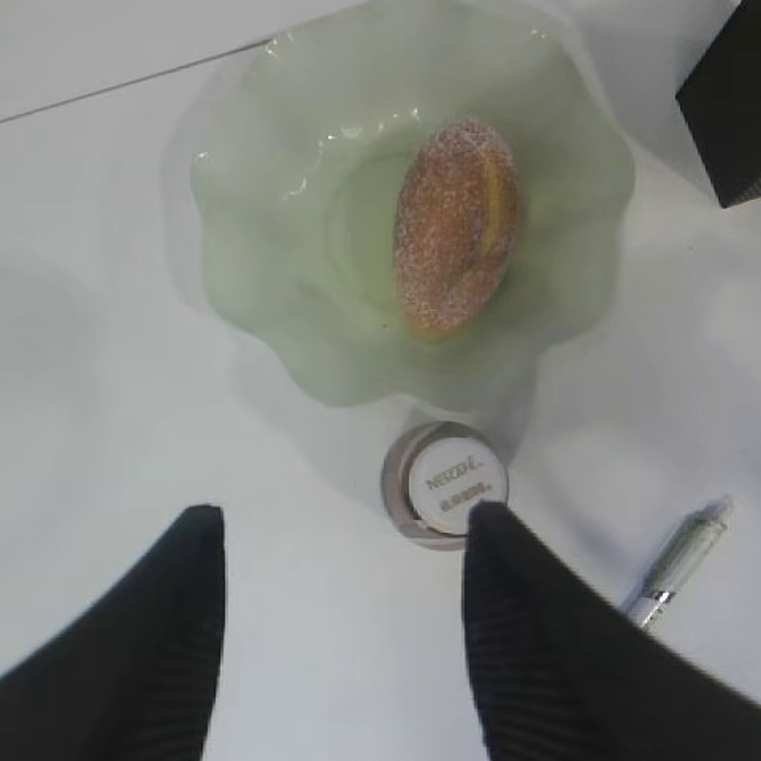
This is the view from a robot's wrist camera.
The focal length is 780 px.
What's the fingertip-to-target distance if the target is the pen holder near (757, 99)?
=> Around 0.348 m, I'd say.
